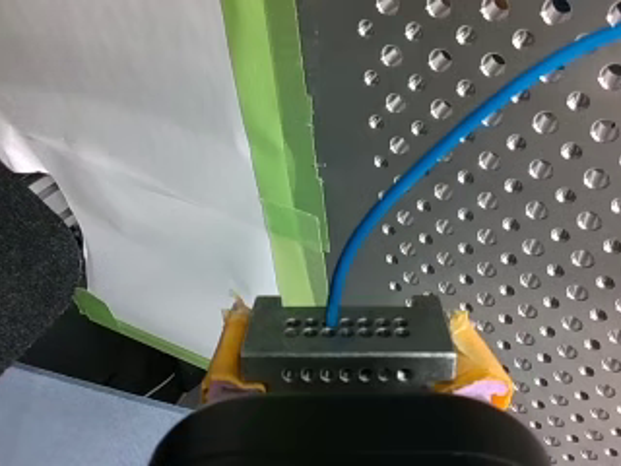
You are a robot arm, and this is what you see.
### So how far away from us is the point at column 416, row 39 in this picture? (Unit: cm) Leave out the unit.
22

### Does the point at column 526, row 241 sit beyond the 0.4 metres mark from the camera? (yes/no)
no

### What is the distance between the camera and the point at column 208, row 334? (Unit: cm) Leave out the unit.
50

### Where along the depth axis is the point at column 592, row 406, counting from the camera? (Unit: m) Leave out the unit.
0.29

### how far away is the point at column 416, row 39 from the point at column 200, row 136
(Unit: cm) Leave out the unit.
15

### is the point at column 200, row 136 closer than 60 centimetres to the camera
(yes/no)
yes

